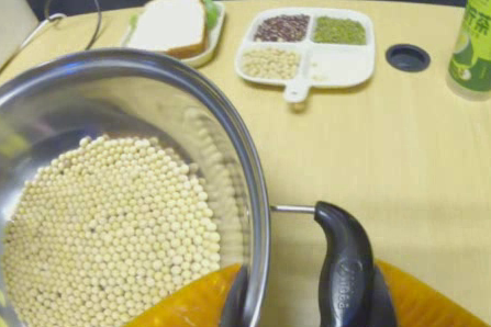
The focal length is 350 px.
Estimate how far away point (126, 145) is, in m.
0.23
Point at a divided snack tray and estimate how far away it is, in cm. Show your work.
Pixel: (336, 64)
Edges: (236, 55), (376, 55)
Size in pixels = 376 - 236 = 140 px
True size ≈ 16.6 cm
Depth = focal length * true size / size in pixels = 350 * 16.6 / 140 = 41.5 cm
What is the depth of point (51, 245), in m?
0.19
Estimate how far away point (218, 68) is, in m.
0.43
